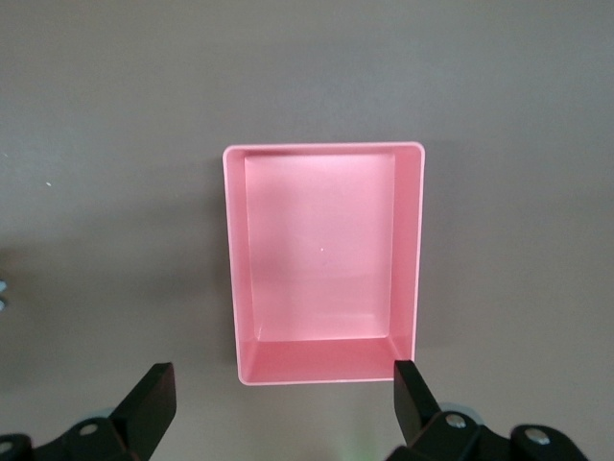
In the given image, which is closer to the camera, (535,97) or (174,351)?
(535,97)

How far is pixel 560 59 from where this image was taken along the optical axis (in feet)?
1.672

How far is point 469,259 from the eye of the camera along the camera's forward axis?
574 millimetres

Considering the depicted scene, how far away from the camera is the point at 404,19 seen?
49.5 centimetres

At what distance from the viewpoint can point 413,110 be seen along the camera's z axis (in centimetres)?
52.2

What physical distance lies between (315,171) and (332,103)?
97mm

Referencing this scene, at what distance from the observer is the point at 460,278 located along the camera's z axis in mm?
581

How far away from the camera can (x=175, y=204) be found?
0.545 meters

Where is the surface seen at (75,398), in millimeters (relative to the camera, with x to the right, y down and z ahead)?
(-391, 278, 615)

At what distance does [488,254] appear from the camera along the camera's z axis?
1.877 ft

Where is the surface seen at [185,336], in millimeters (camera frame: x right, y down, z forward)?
(-198, 168, 594)

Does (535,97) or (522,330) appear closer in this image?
(535,97)

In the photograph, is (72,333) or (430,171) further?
(72,333)

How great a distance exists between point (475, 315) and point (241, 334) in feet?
1.219

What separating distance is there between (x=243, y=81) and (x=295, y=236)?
9.10 inches

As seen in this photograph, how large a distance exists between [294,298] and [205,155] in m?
0.253

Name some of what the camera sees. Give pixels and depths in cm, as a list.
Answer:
- pink bin [322,259]: 56.9 cm

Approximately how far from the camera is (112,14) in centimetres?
48.7
